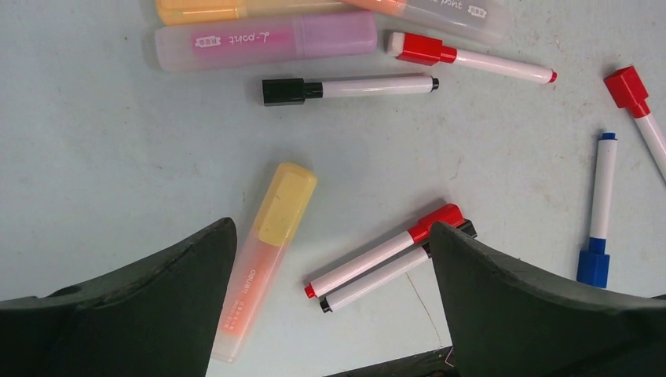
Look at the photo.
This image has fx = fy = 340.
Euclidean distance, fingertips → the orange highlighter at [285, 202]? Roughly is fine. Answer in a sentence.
The orange highlighter at [285, 202] sits 5 cm from the gripper's fingertips.
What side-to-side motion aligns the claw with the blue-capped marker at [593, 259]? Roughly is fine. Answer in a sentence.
To line the gripper up with the blue-capped marker at [593, 259], it needs to move 18 cm to the right.
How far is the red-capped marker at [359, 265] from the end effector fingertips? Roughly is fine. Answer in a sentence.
The straight-line distance between the gripper tips and the red-capped marker at [359, 265] is 6 cm.
